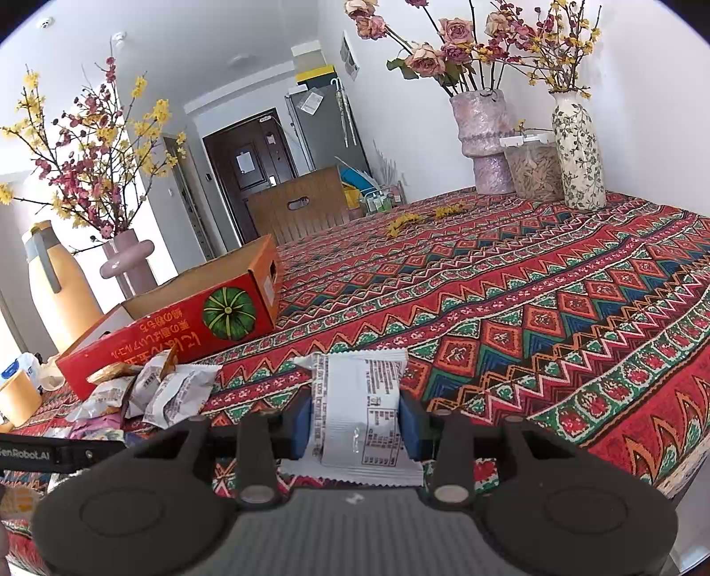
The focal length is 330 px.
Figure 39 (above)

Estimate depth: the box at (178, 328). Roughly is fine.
~32 centimeters
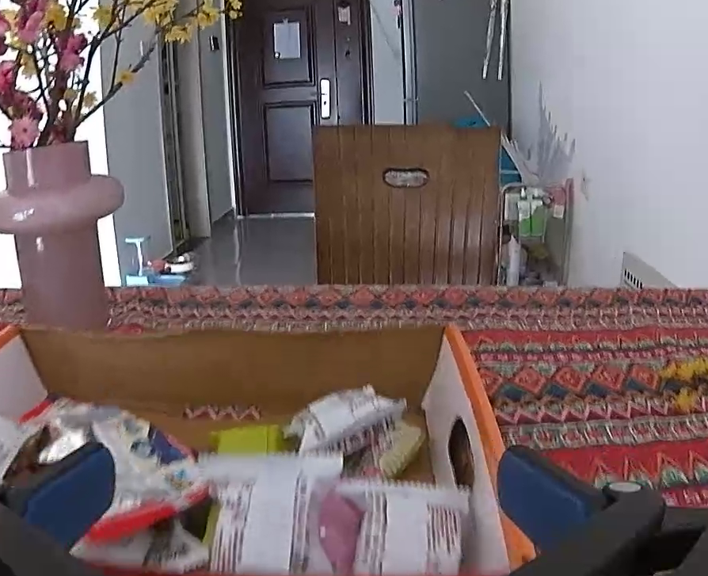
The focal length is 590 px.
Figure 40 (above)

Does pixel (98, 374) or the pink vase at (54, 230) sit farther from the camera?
the pink vase at (54, 230)
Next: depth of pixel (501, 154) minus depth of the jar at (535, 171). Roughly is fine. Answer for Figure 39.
~13 centimeters
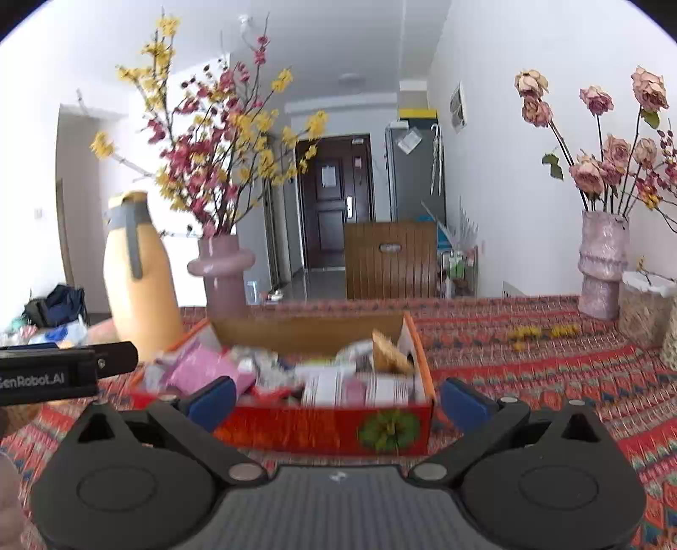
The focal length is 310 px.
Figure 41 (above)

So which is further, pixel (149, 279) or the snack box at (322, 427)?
pixel (149, 279)
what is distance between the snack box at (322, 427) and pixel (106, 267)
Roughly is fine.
~48 centimeters
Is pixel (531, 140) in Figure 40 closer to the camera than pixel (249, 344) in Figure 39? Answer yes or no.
no
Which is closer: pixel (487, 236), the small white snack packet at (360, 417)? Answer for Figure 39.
the small white snack packet at (360, 417)
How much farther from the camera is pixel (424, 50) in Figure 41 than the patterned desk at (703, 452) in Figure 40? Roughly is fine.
189 centimeters
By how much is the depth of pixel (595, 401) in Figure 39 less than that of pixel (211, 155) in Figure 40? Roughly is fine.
386 centimeters
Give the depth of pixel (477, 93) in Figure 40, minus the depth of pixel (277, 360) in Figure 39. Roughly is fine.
264 centimeters
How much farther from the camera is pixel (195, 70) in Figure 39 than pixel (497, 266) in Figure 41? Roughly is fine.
99 centimeters
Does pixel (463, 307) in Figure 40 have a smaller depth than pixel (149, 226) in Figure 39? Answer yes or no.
yes
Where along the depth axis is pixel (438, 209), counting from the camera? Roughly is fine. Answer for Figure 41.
~295 centimeters
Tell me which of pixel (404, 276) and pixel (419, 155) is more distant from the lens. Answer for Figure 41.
pixel (419, 155)
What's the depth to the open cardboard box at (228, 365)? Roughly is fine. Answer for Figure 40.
~40 centimeters
